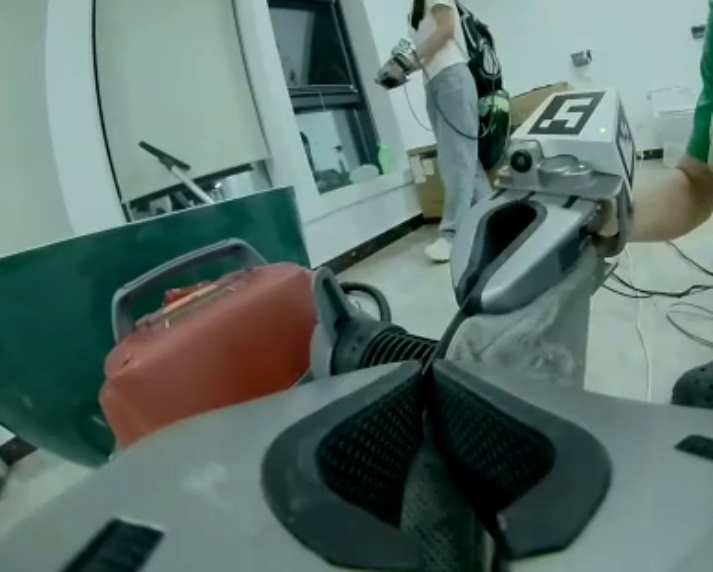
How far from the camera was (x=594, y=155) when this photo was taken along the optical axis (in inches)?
4.88

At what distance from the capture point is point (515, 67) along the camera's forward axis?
1844 mm

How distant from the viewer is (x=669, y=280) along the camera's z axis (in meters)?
0.49

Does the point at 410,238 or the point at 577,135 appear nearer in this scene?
the point at 577,135

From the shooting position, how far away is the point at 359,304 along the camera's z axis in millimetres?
1159

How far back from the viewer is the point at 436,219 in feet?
6.06

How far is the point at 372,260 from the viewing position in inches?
63.71

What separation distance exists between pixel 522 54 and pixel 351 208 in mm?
2298

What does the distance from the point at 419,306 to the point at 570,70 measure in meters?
2.59

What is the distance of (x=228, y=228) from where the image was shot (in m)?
0.69

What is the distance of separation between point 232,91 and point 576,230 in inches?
68.41

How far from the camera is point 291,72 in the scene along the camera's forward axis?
4.919 feet

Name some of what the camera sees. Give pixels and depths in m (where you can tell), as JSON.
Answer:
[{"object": "bag", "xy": [550, 319], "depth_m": 0.129}, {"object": "vacuum", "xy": [206, 348]}]

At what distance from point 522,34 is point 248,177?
272.5 cm

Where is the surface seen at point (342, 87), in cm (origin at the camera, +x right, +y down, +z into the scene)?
(-15.8, -140.2, 170.0)

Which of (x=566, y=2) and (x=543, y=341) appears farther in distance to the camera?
(x=566, y=2)

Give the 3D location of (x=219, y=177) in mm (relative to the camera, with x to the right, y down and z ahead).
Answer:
(-740, -536, 1371)

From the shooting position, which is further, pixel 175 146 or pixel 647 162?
pixel 647 162
